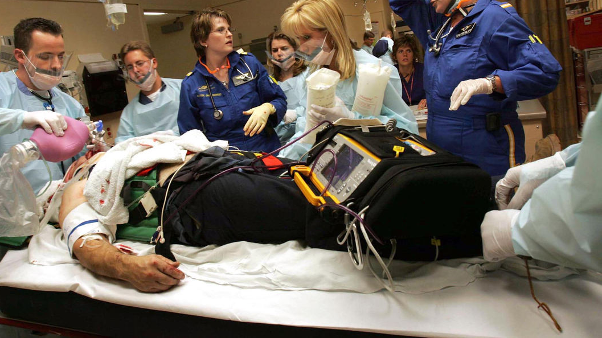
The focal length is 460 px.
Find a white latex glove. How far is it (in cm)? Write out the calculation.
Pixel: (526, 181)
Edge pixels: (496, 202), (561, 156)
Size in pixels = √((561 - 496)² + (202 - 156)²) = 80 px
True size ≈ 20.4 cm
Depth = focal length × true size / size in pixels = 460 × 20.4 / 80 = 117.3 cm
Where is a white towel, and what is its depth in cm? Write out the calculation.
Pixel: (134, 163)
Edge pixels: (86, 198), (200, 131)
Size in pixels = √((200 - 86)² + (198 - 131)²) = 132 px
True size ≈ 49.3 cm
Depth = focal length × true size / size in pixels = 460 × 49.3 / 132 = 171.8 cm
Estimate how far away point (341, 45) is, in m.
1.889
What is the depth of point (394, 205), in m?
1.081
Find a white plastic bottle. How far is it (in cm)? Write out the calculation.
Pixel: (320, 95)
Edge pixels: (306, 142), (328, 68)
Size in pixels = √((328 - 306)² + (142 - 68)²) = 77 px
True size ≈ 27.7 cm
Depth = focal length × true size / size in pixels = 460 × 27.7 / 77 = 165.5 cm
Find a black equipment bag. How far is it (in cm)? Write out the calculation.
Pixel: (410, 199)
Edge pixels: (309, 163), (482, 218)
Size in pixels = √((482 - 309)² + (218 - 163)²) = 182 px
True size ≈ 44.6 cm
Depth = focal length × true size / size in pixels = 460 × 44.6 / 182 = 112.7 cm
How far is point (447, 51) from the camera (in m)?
1.855
